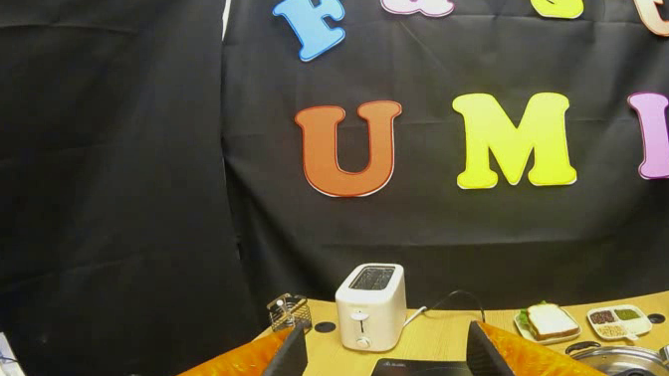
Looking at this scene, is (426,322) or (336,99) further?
(336,99)

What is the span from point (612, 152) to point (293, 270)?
103.0 centimetres

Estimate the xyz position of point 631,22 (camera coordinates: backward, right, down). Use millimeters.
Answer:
(-518, 887, -620)

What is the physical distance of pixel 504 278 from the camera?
2.452 ft

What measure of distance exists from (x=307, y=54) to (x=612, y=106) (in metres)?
0.923

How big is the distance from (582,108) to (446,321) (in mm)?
752

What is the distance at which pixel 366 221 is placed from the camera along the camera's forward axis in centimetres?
86.5

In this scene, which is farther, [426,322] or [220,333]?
[220,333]

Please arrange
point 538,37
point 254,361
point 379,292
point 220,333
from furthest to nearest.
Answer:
1. point 220,333
2. point 538,37
3. point 379,292
4. point 254,361

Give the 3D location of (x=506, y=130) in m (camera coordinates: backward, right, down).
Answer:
(-0.732, 0.444, -0.175)

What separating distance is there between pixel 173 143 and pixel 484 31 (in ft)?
3.076

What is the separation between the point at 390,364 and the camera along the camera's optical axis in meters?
0.481

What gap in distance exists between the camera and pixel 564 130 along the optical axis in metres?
0.676

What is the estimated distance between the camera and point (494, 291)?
0.759 metres

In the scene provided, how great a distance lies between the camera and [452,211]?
31.23 inches

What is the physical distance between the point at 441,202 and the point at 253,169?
22.09 inches

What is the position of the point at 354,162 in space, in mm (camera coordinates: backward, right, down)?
(-864, 55, -79)

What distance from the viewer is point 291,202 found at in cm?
92.3

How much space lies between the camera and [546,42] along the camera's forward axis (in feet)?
2.184

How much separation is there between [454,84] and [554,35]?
0.372 meters

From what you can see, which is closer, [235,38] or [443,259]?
[443,259]

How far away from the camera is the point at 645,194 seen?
22.57 inches

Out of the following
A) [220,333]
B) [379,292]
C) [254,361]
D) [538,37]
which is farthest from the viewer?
[220,333]
